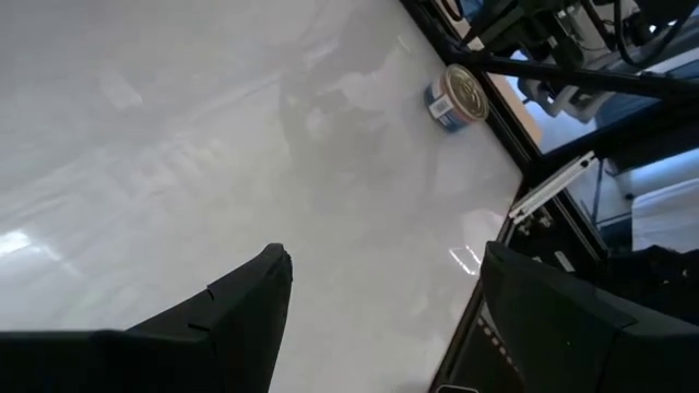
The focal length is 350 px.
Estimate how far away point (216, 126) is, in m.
0.282
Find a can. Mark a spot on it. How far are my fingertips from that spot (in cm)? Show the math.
Where the fingertips would meet: at (385, 261), depth ~ 11.0 cm
Can: at (454, 96), depth ~ 45.2 cm
Ahead = object depth - fingertip depth = 45.2 - 11.0 = 34.2 cm
Right of the fingertips ~ 12.1 cm
Down from the fingertips ~ -15.2 cm
Distance = sqrt(ahead**2 + right**2 + down**2) = sqrt(34.2**2 + 12.1**2 + (-15.2)**2) = 39.3 cm
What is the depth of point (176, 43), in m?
0.287
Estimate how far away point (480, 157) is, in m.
0.514
